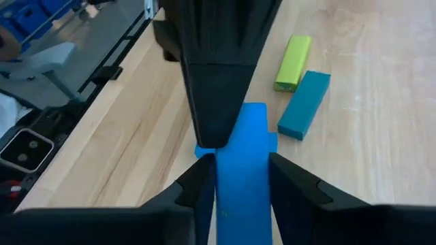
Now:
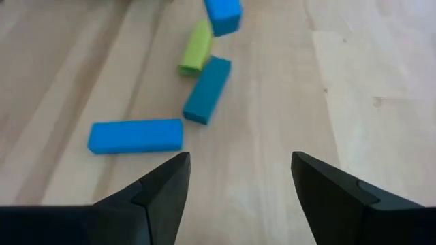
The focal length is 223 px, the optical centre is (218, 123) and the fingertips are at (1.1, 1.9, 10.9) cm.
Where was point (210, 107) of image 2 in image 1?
[305, 122]
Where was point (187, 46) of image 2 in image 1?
[282, 63]
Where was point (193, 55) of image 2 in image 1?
[288, 72]
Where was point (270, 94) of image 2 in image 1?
[378, 110]
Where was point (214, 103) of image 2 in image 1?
[310, 118]
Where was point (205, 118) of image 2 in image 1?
[300, 133]
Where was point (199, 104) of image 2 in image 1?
[294, 119]
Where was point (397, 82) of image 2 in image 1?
out of view
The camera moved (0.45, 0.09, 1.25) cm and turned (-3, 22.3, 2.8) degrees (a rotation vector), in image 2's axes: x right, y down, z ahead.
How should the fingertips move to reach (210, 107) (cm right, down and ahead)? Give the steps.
In image 1: (305, 122)
Lens distortion: small
With the camera's turn undone = (305, 122) rotated by (3, -22.3, -2.8) degrees = (214, 109)
Disparity in x = 214 - 210 = 4 px, too small to triangulate
Estimated depth ≈ 19.7 cm
Right of the camera = (x - centre x) · depth / focal length = (210 - 218) · 19.7 / 223 = -0.7 cm
Down from the camera = (y - centre y) · depth / focal length = (107 - 123) · 19.7 / 223 = -1.4 cm
From the fingertips = (right, down, depth) - fingertips = (-0.7, -1.4, 19.7) - (1.1, 1.9, 10.9) = (-1.8, -3.3, 8.8) cm
Between the fingers? no
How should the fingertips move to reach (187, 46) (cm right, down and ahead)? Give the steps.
In image 1: (282, 63)
Lens distortion: small
With the camera's turn undone = (282, 63) rotated by (3, -22.3, -2.8) degrees = (191, 51)
Disparity in y = 51 - 46 = 5 px, too small to triangulate
Estimated depth ≈ 23.7 cm
Right of the camera ≈ -3.4 cm
Down from the camera ≈ -8.3 cm
From the fingertips = (right, down, depth) - fingertips = (-3.4, -8.3, 23.7) - (1.1, 1.9, 10.9) = (-4.5, -10.2, 12.8) cm
Between the fingers? no
